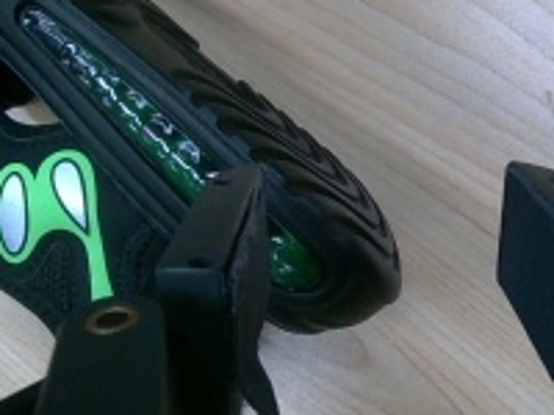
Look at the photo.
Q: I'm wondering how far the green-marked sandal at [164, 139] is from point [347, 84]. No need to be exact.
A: 9cm
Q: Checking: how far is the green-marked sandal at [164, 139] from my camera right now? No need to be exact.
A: 13cm
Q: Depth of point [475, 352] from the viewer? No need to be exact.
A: 18cm
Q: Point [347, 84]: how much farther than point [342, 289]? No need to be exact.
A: 6cm
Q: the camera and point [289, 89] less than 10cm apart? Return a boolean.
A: false
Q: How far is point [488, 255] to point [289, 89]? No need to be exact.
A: 8cm
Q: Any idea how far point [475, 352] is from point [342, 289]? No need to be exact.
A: 7cm
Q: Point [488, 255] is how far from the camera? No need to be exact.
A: 19cm
